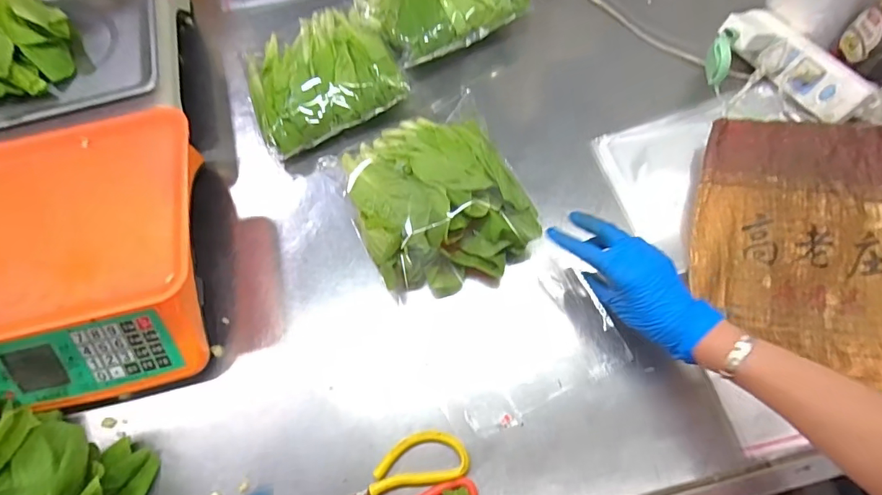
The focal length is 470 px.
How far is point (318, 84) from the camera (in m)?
0.609
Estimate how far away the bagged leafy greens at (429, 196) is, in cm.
55.7
